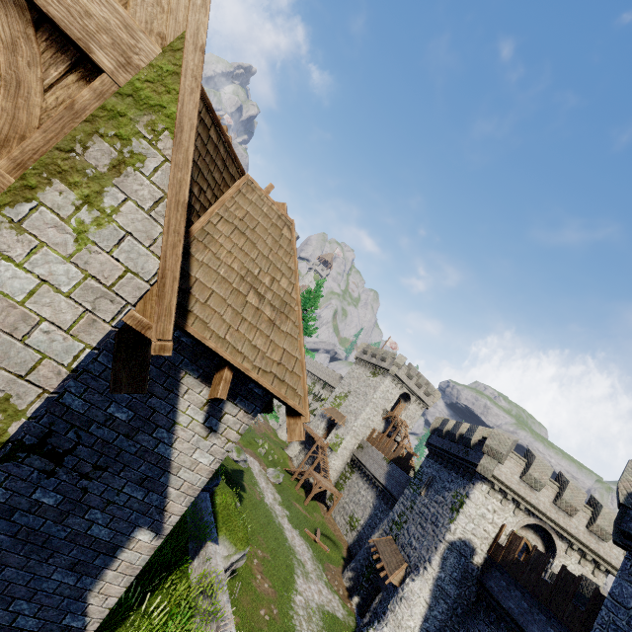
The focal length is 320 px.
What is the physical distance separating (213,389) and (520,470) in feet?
80.8

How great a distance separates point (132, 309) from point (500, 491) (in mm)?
26848

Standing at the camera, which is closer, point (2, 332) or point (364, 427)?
point (2, 332)

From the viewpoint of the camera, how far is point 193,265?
5.17 m

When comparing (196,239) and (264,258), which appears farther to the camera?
(264,258)

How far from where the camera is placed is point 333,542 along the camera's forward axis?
110 feet

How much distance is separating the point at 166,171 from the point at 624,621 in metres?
18.4

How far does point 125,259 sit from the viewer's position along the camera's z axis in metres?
2.15

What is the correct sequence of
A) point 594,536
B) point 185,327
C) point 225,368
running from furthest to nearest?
point 594,536, point 225,368, point 185,327

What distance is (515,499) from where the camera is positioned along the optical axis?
21266mm

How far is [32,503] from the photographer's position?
458cm

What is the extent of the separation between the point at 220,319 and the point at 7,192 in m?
3.43

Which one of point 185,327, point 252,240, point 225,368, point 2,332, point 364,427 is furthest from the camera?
point 364,427

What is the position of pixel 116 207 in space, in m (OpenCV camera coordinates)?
(-1.33, -0.72, 2.10)

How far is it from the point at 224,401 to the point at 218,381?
77cm

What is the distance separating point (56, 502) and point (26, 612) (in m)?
1.70

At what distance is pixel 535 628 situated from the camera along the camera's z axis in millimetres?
15703

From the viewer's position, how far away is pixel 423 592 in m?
20.1

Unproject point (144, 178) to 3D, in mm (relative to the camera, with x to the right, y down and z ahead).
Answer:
(-1165, -937, 2148)

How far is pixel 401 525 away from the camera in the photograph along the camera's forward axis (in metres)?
26.8

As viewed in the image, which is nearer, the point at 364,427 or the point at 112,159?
the point at 112,159

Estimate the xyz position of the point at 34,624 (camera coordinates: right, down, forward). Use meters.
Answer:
(-4.24, 4.64, 4.75)

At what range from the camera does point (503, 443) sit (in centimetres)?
2164
